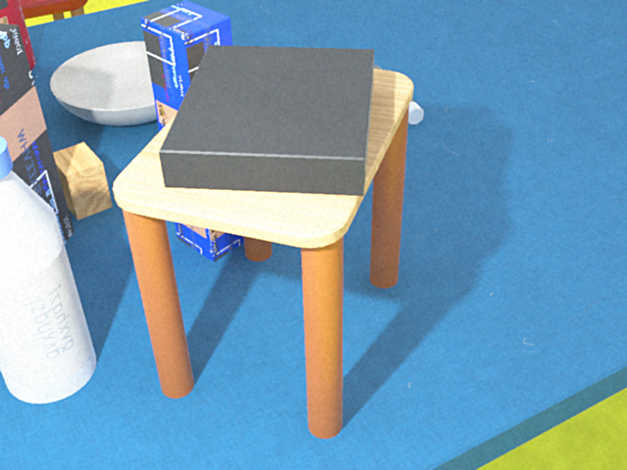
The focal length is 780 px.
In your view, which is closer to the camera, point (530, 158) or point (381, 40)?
point (530, 158)

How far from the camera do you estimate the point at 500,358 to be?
508 millimetres

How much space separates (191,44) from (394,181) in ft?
0.506

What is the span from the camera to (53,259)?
43.7 cm

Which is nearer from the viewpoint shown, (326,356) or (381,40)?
(326,356)

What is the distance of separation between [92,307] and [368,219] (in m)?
0.224

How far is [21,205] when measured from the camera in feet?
1.365

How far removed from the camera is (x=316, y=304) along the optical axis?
1.289ft

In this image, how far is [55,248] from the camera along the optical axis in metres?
0.438

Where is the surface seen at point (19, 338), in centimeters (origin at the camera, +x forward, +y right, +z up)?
(45.0, -17.0, -6.0)

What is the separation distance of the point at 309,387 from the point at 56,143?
1.346 ft

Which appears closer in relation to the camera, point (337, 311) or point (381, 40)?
point (337, 311)

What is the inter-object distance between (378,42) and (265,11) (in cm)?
16.4

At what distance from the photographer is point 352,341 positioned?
523mm

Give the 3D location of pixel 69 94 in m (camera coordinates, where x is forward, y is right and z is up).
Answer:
(0.763, -0.240, 0.138)

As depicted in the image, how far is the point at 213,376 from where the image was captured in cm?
50.1

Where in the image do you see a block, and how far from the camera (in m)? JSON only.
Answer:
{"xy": [82, 180], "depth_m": 0.617}

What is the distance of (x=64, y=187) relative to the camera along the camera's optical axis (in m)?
0.629
